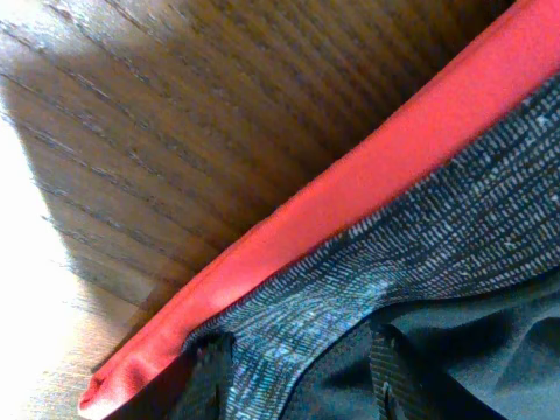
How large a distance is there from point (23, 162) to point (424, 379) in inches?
2.99

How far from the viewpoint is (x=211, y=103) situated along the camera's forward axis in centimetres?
6.5

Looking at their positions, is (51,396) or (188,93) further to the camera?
(51,396)

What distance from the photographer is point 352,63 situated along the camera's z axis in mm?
67

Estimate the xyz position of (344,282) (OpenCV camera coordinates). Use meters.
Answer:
(0.015, 0.017, 0.086)

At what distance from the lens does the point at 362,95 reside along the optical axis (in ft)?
0.231

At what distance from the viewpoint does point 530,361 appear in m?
0.129

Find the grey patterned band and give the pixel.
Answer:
(484, 200)

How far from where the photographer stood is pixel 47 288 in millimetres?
78

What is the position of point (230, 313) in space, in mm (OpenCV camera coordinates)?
(-11, 23, 84)

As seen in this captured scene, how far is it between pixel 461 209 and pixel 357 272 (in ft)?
0.085

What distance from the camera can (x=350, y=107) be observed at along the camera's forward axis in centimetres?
7.1

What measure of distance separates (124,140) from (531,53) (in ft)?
0.229

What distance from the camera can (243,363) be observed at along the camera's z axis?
0.321 ft

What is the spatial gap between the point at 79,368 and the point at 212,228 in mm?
50

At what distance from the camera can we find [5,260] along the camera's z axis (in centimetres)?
7.3

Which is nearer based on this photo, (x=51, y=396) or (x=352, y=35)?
(x=352, y=35)
